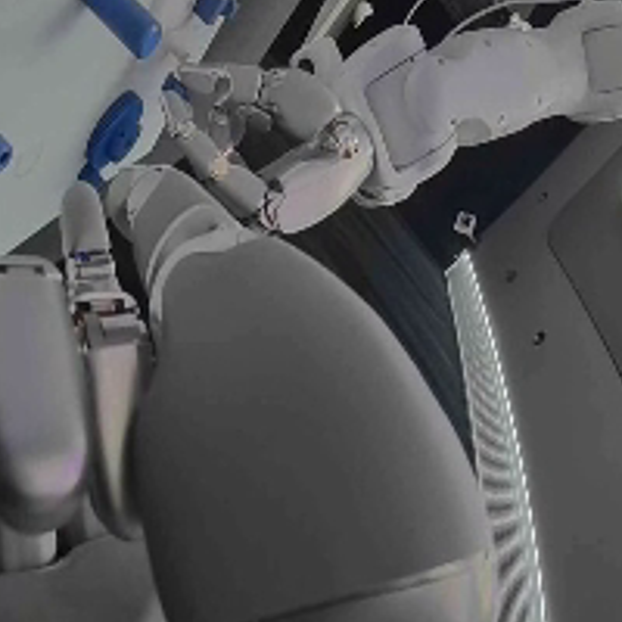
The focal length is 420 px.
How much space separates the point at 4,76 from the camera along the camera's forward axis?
125 mm

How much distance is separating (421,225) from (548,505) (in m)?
2.016

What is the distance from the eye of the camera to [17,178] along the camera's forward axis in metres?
0.204

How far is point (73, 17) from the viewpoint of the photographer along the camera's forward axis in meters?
0.144

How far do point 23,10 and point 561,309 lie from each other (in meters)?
2.241

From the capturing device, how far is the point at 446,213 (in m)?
3.080

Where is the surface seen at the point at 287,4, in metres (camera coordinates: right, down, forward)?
(-0.019, -0.398, 0.616)

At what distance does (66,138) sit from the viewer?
23.7 cm

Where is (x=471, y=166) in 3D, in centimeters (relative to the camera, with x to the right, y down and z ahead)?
(118.8, -80.2, 293.4)

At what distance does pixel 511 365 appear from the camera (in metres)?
2.012

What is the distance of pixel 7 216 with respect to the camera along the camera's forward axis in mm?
221

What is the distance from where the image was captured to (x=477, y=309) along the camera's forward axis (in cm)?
256.5

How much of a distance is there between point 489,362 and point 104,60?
2.272 metres

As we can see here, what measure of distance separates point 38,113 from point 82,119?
0.249 ft

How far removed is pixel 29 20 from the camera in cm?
11.9

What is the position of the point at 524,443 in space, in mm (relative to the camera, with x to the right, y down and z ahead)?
(911, 438, 1679)
